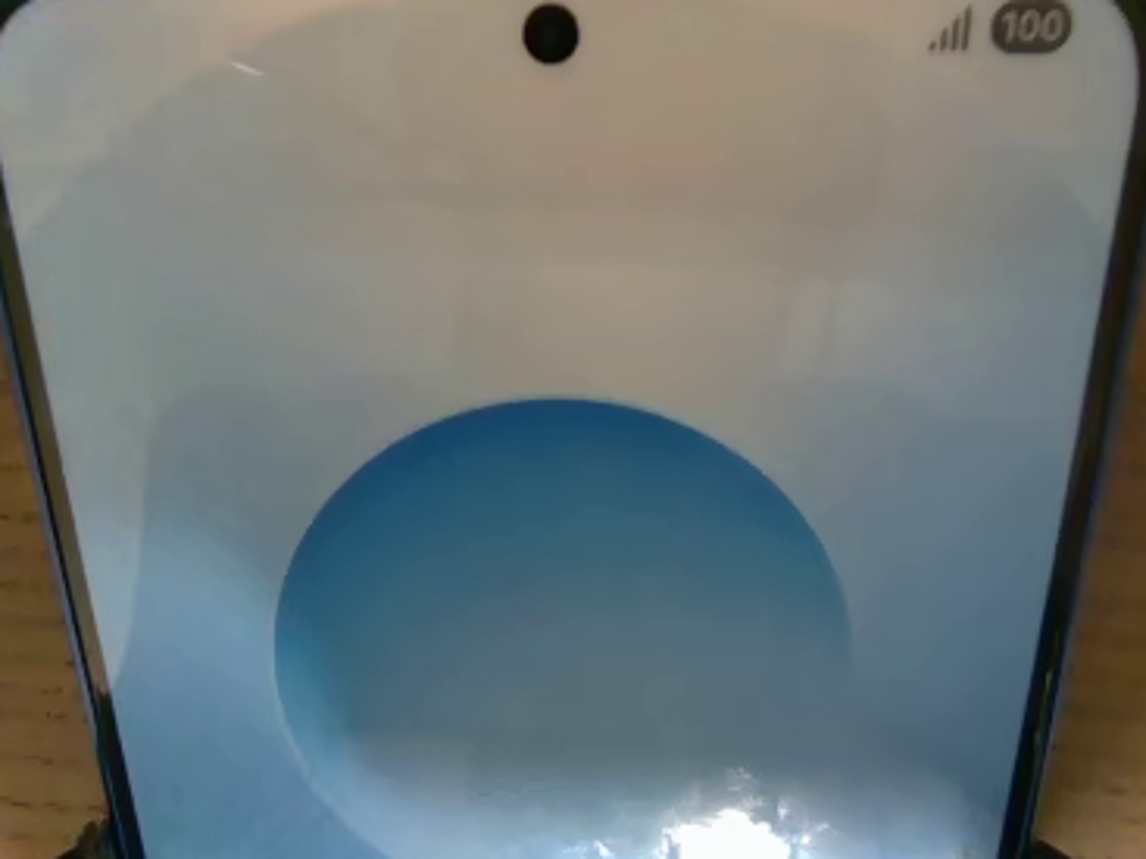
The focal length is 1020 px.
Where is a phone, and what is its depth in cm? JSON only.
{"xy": [566, 298], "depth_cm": 6.9}
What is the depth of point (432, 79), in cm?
6.4
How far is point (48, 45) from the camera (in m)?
0.065
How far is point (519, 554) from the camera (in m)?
0.075
